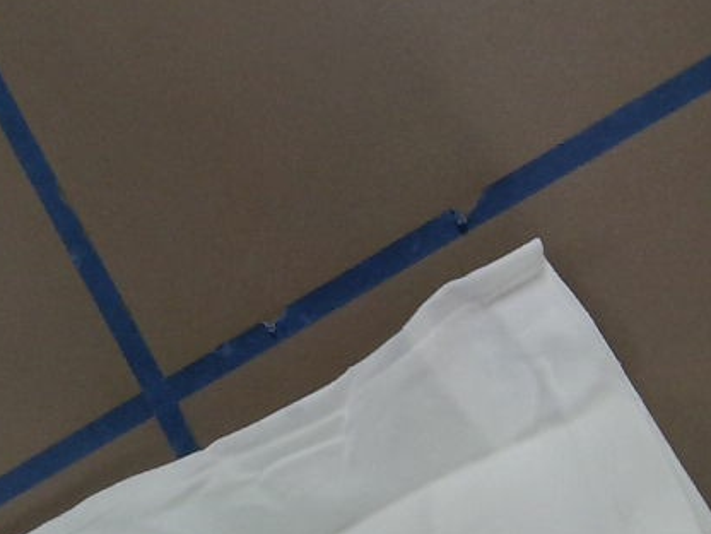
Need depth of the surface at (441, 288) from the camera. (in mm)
261 mm
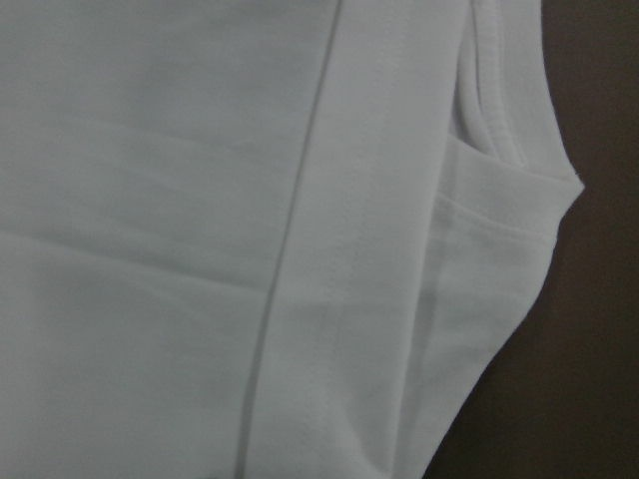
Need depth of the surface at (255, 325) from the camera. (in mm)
148 mm
